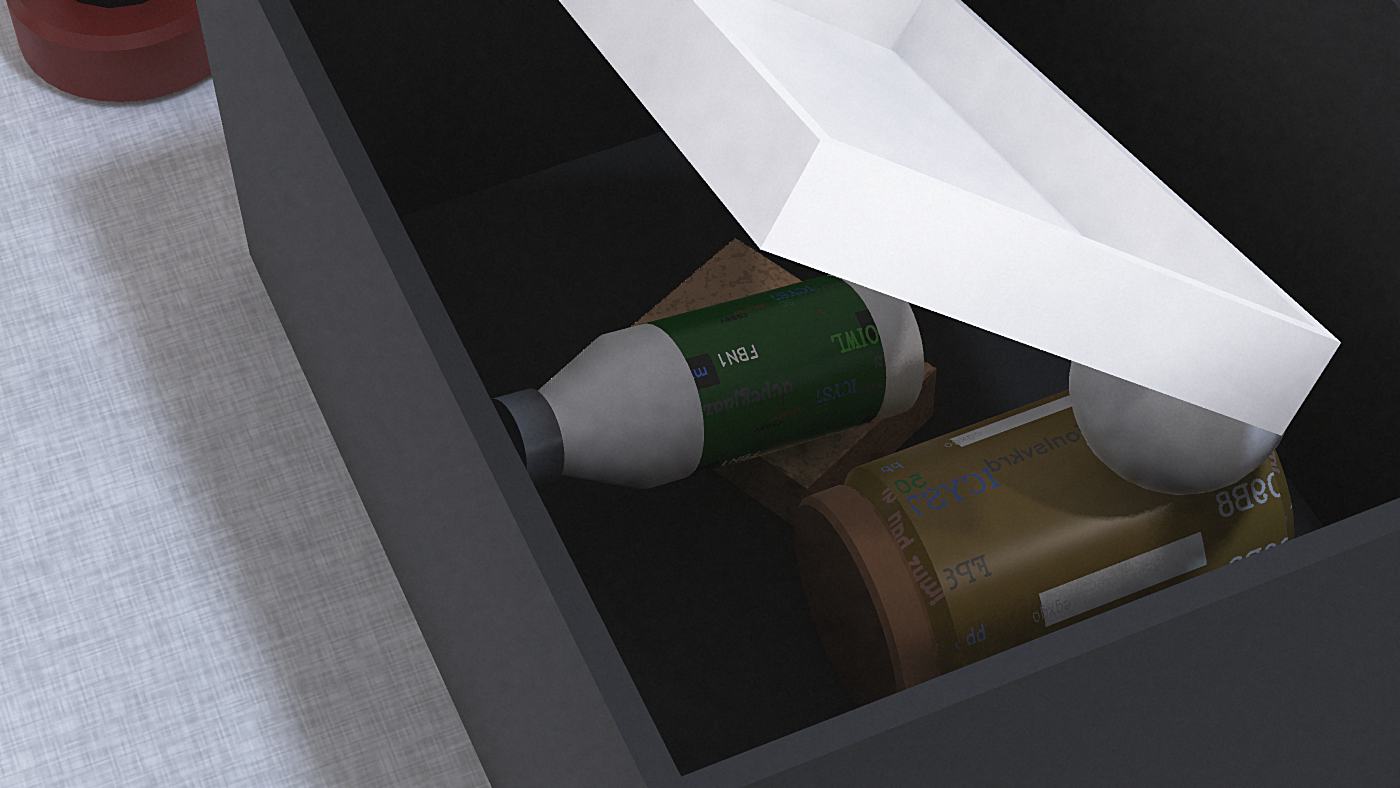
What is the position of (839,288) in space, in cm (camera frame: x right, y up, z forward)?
(4.5, 3.4, 90.5)

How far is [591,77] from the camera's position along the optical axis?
40.34 inches

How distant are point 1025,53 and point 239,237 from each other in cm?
30.1

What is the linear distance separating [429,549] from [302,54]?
15.6cm

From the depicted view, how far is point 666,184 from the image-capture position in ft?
3.428

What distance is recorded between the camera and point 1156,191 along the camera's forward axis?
2.672 ft

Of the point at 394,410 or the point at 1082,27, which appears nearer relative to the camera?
the point at 394,410

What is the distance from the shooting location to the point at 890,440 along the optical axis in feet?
3.134

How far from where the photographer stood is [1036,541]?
2.763 feet

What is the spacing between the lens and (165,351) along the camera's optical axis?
1002mm

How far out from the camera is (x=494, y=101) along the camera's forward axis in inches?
39.87

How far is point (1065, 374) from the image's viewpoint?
98.5 centimetres

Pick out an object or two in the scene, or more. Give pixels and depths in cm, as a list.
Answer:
- bottle (720, 385): 87.1 cm

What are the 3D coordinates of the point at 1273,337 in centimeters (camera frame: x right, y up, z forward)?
(15.1, 1.5, 73.4)

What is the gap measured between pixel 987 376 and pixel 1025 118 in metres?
0.135

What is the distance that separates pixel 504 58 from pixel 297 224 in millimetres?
150

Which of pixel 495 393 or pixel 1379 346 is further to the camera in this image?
pixel 495 393

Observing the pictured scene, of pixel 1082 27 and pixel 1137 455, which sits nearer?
pixel 1137 455
